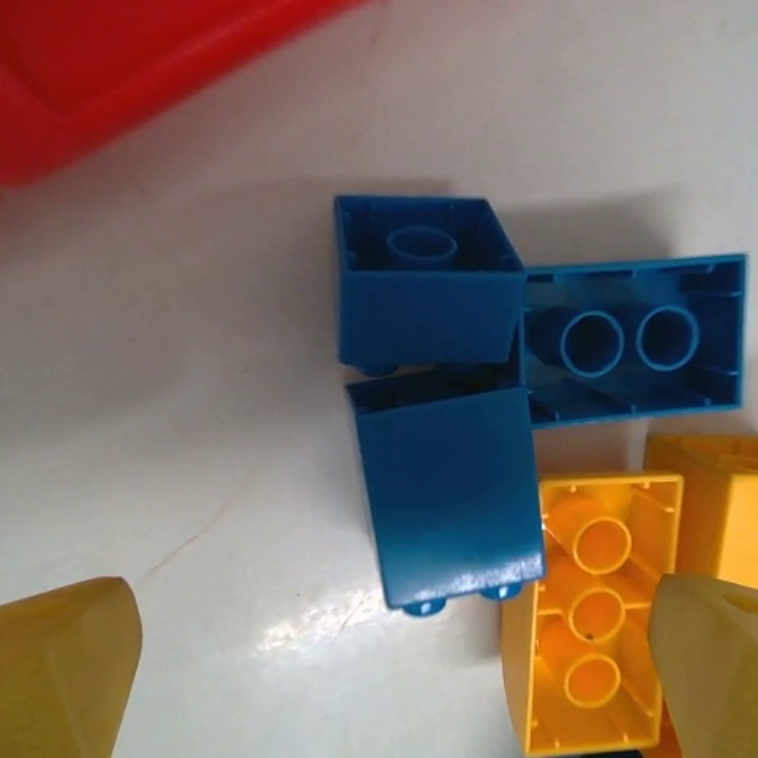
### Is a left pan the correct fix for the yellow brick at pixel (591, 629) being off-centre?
no

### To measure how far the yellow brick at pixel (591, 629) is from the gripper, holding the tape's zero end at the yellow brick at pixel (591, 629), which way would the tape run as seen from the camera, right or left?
left

